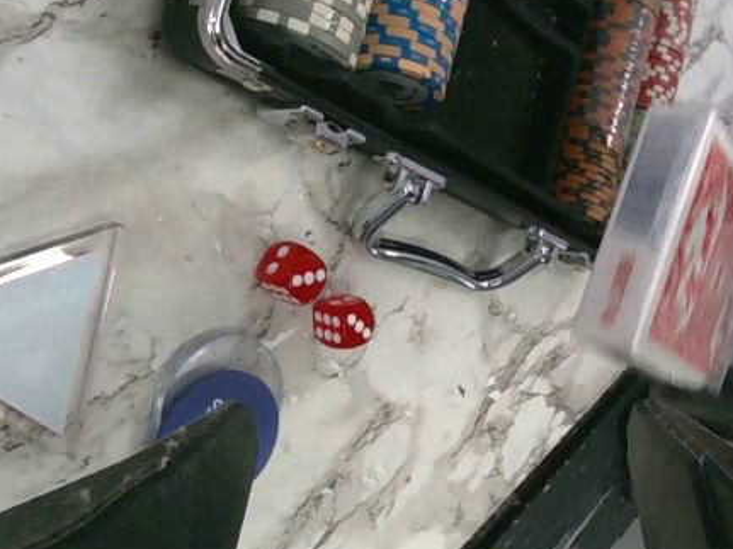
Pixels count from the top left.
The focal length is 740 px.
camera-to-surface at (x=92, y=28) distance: 22.2 centimetres
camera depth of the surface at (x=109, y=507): 9.4 centimetres
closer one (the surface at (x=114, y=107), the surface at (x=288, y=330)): the surface at (x=114, y=107)
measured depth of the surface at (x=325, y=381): 30.5 centimetres
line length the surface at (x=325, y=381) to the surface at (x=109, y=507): 21.3 centimetres
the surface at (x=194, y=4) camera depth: 21.2 centimetres
